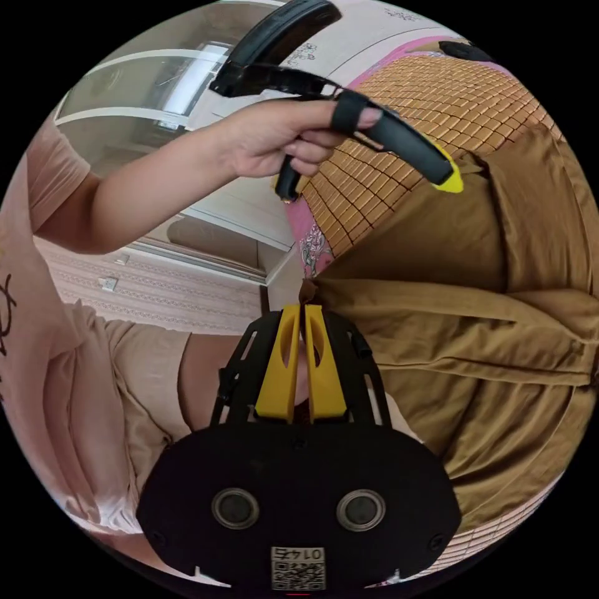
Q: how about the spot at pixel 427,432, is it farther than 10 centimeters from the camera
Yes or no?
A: Yes.
